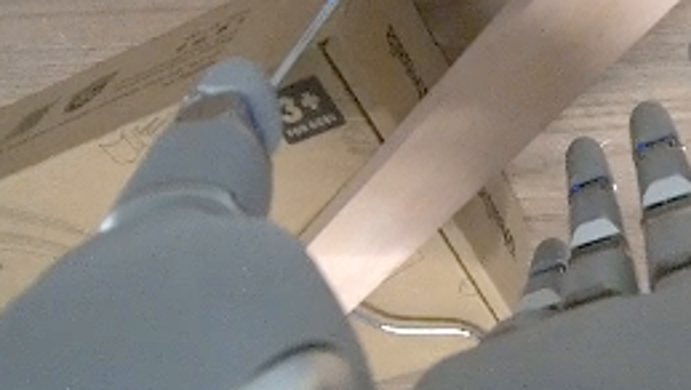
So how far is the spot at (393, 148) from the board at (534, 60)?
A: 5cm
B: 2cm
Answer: A
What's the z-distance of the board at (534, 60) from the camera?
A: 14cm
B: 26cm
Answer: A
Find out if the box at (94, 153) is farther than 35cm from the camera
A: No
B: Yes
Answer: A
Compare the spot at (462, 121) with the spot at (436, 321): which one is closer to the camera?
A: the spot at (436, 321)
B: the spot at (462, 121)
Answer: B
